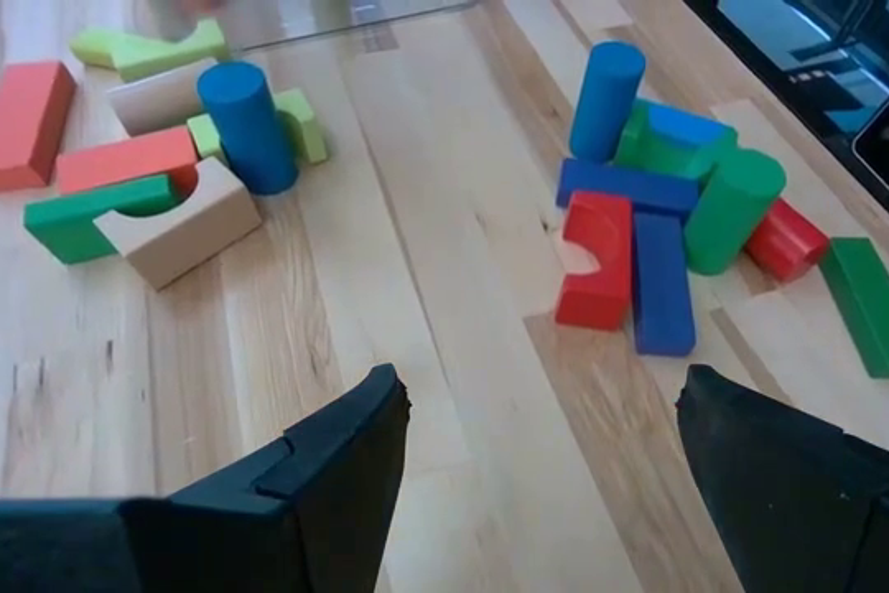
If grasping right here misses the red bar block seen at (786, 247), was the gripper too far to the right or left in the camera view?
left
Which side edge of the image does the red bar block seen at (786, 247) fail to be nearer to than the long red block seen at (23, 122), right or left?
left
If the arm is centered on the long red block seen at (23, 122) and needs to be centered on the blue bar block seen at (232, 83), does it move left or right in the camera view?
right
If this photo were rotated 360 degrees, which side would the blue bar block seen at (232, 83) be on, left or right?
left
